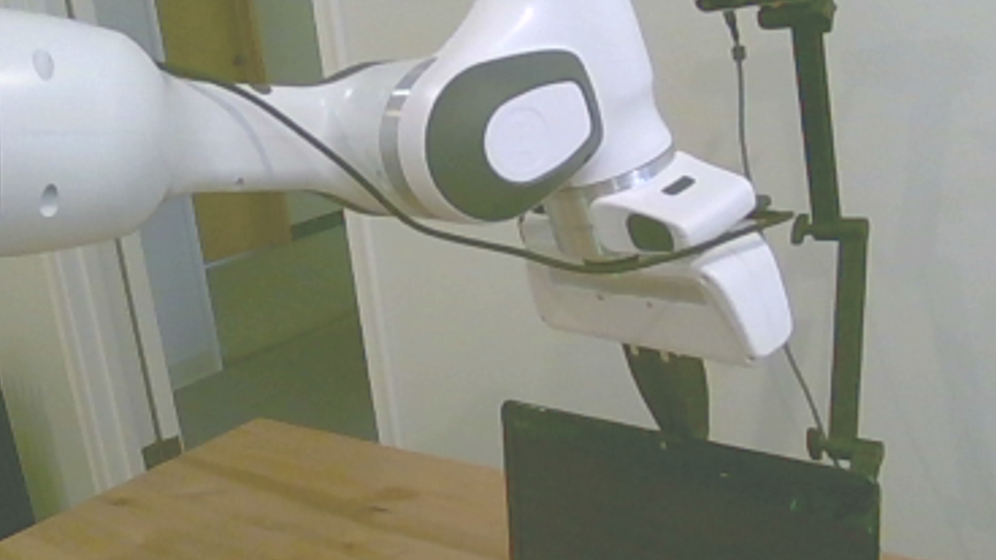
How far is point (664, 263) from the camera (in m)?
0.619
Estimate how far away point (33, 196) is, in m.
0.442
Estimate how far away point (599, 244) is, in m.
0.638
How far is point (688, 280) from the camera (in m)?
0.628
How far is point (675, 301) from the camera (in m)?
0.644
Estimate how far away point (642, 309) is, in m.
0.672
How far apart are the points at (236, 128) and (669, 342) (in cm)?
29.3
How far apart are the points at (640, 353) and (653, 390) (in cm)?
2.9
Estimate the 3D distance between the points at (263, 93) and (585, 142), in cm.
18.7
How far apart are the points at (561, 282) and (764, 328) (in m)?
0.160
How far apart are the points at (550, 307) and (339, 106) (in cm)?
21.7
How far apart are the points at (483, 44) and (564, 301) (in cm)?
22.4
